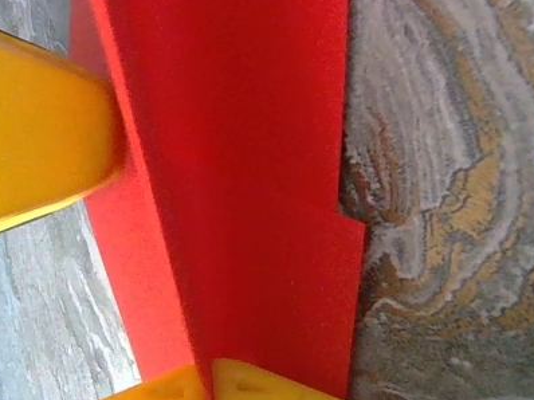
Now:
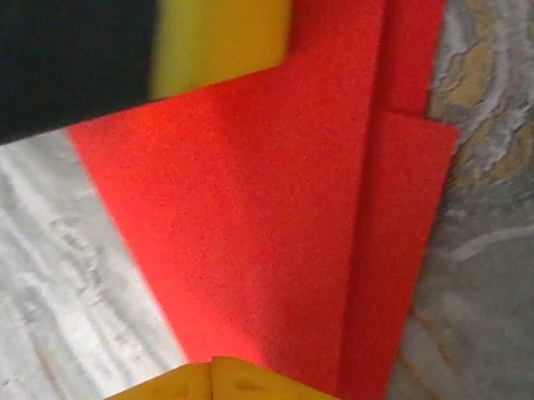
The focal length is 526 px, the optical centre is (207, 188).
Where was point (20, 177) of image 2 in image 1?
[94, 245]
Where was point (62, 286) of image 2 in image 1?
[118, 354]
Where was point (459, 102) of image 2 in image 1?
[461, 227]
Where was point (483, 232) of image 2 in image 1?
[490, 393]
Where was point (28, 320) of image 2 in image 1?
[95, 380]
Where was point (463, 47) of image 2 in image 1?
[464, 162]
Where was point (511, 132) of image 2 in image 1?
[521, 272]
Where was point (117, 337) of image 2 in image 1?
out of view
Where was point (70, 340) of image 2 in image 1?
out of view
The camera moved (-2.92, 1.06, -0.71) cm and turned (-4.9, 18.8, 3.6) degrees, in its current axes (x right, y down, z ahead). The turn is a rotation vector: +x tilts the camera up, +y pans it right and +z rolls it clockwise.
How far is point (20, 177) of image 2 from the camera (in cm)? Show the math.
In image 1: (94, 245)
Lens distortion: small
With the camera's turn undone = (94, 245) rotated by (4.9, -18.8, -3.6) degrees = (-103, 218)
Parallax in x = -103 - 20 = -123 px
Pixels from centre = -103 - 207 = -310 px
Depth = (focal length · move right - pixels from centre · move ahead) / parallax = (526 · (-2.92) - (-310) · (-0.71)) / (-123) = (-1535.92 - 220.1) / (-123) = -1756.02 / (-123) = 14.3 cm
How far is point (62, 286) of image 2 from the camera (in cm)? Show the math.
In image 1: (118, 354)
Lens distortion: small
With the camera's turn undone = (118, 354) rotated by (4.9, -18.8, -3.6) degrees = (-62, 333)
Parallax in x = -62 - 62 = -124 px
Pixels from centre = -62 - 207 = -269 px
Depth = (focal length · move right - pixels from centre · move ahead) / parallax = (526 · (-2.92) - (-269) · (-0.71)) / (-124) = (-1535.92 - 190.99) / (-124) = -1726.91 / (-124) = 13.9 cm
